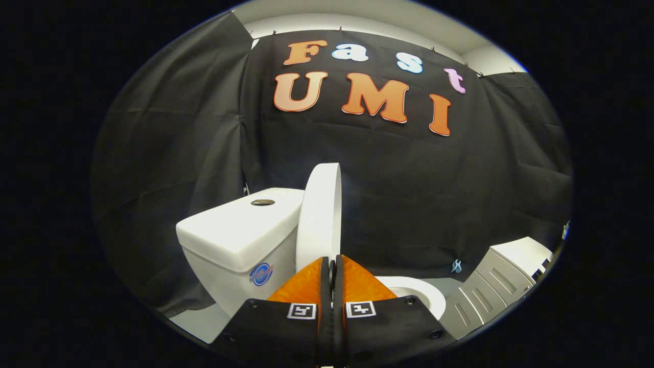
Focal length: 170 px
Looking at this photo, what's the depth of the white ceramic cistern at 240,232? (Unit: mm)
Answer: 186
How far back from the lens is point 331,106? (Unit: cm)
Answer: 89.6
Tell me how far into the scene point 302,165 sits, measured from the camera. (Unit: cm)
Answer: 101.6
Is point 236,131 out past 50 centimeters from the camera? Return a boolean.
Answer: True
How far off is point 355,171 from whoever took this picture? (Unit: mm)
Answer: 989
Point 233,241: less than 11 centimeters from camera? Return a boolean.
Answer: False
